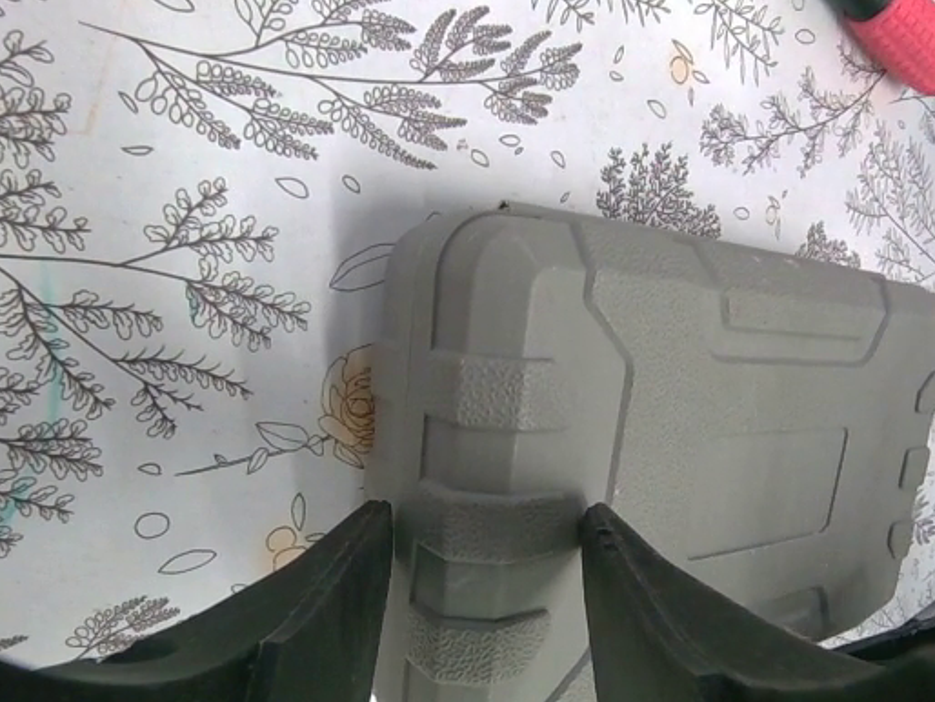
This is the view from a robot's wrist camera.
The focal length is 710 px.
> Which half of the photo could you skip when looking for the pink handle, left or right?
left
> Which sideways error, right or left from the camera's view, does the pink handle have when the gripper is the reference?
right
